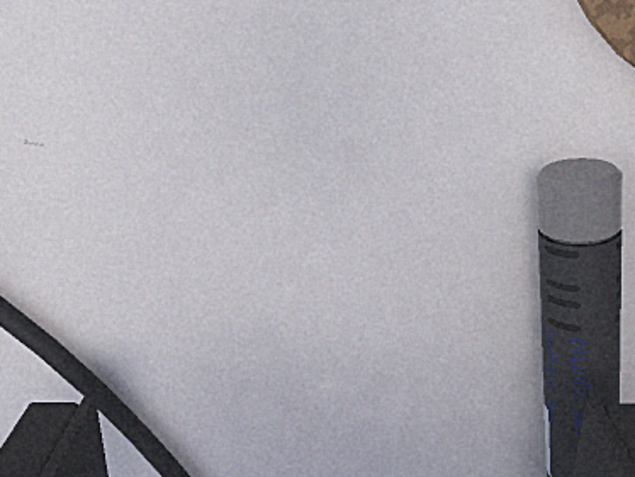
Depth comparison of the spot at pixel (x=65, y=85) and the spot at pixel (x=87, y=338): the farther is the spot at pixel (x=87, y=338).
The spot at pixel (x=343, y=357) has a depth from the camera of 15 centimeters.
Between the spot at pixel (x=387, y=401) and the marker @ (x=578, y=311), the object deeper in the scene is the spot at pixel (x=387, y=401).
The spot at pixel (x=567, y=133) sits 13 centimeters from the camera.
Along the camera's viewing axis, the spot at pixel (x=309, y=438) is 16 centimeters out.
